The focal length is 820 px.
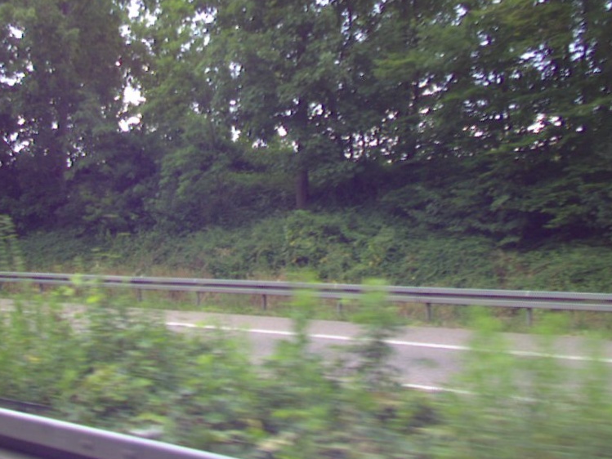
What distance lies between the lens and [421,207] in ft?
78.1

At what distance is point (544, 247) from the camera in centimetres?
2078

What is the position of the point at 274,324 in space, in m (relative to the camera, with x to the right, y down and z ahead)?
(-0.70, 1.91, 17.05)

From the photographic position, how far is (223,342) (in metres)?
14.2

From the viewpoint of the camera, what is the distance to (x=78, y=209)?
28.6 metres

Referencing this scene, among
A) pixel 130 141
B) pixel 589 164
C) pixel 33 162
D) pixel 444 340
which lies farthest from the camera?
pixel 33 162

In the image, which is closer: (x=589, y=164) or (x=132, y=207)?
(x=589, y=164)

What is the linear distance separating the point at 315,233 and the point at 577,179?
21.1 ft

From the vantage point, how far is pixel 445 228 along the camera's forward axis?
854 inches

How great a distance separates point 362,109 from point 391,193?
8.35 ft

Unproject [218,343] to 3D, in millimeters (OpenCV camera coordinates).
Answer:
(-1494, 1890, 13849)

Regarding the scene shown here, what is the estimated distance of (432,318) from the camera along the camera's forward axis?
1734cm

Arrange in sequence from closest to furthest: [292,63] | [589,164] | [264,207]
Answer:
1. [589,164]
2. [292,63]
3. [264,207]

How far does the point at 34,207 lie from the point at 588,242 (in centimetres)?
1975

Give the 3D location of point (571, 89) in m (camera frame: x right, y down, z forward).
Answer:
(5.89, -3.11, 19.92)

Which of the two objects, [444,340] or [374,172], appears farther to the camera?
[374,172]

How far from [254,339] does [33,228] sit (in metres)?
21.0

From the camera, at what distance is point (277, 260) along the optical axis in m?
22.8

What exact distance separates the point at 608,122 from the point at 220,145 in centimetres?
1355

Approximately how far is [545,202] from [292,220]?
6475mm

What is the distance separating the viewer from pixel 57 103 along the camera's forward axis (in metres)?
27.6

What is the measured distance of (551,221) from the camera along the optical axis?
19.8 meters

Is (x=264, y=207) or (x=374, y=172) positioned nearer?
(x=374, y=172)
